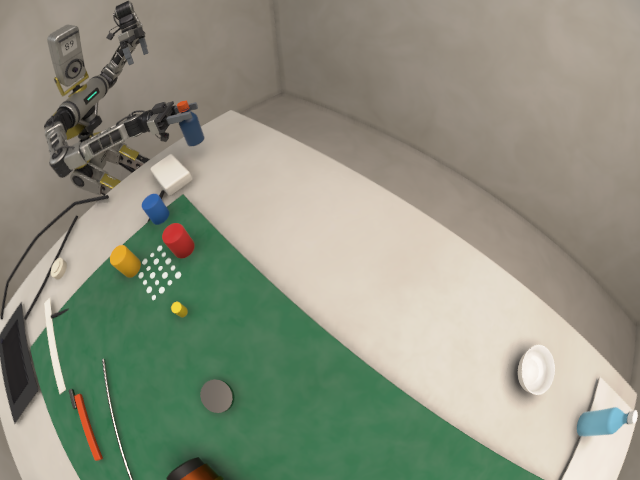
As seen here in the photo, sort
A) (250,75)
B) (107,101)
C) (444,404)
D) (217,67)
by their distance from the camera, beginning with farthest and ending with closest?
(250,75) → (217,67) → (107,101) → (444,404)

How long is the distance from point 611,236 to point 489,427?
1879 millimetres

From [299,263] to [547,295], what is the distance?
5.597ft

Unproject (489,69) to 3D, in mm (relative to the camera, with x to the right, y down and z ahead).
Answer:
(1032, -1038, 1086)

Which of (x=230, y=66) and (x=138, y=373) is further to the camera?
(x=230, y=66)

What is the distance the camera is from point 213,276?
51.0 centimetres

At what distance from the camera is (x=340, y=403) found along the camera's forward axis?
376mm

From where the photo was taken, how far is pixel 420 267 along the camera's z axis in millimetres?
534

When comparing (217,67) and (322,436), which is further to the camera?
(217,67)

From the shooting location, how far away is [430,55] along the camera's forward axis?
1293 millimetres

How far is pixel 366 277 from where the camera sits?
1.721ft

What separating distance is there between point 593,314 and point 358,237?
208.4 centimetres

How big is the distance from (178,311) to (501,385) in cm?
66.9

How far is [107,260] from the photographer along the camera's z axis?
528mm

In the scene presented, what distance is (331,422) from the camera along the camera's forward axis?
0.357 metres

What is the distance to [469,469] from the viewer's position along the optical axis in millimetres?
279

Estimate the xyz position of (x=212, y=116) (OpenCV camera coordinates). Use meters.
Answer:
(-1.015, -1.166, 2.098)

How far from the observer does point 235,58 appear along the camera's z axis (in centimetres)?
185.8

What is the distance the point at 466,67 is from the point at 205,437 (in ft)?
6.619

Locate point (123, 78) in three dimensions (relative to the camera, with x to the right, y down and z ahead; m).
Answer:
(-1.436, -1.180, 1.230)

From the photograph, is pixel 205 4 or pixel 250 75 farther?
pixel 250 75

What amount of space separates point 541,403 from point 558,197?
1602 millimetres

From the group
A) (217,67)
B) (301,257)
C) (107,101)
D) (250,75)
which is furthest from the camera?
(250,75)
